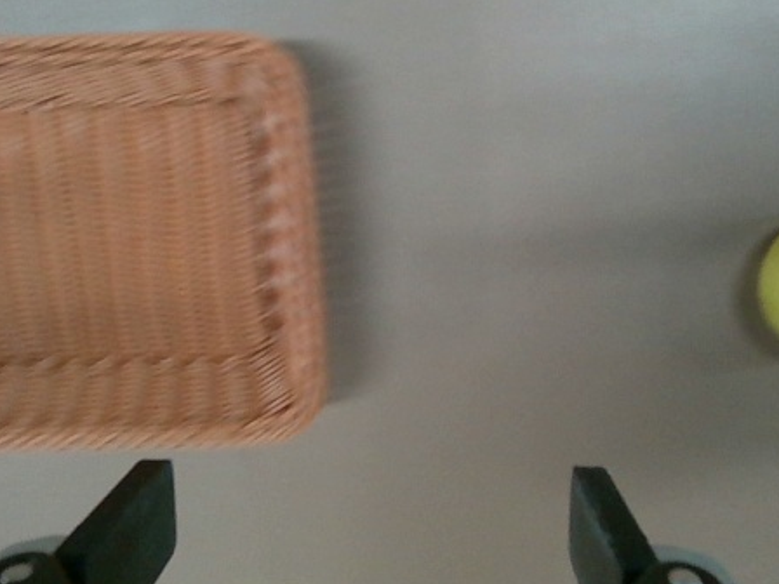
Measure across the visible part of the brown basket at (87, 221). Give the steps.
Physical size ≈ 24.4 cm
Edge pixels: (81, 37), (90, 446)
Size in the image = sqrt((90 - 81)^2 + (446 - 37)^2) = 409 px
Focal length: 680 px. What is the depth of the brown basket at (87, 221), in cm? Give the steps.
Depth = focal length * physical size / size in the image = 680 * 24.4 / 409 = 40.6 cm
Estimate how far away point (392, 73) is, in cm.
43.5
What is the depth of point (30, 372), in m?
0.457
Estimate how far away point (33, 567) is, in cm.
10.8
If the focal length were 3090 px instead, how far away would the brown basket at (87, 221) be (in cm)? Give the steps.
Depth = focal length * physical size / size in the image = 3090 * 24.4 / 409 = 184.3 cm
